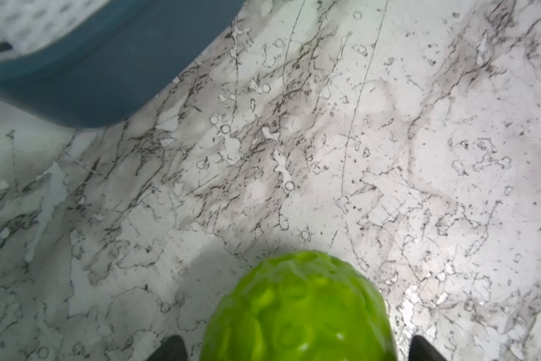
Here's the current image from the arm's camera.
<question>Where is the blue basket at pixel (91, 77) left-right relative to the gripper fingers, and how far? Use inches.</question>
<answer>left by 3.0 inches</answer>
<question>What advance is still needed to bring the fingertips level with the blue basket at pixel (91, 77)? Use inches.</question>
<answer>2.0 inches</answer>
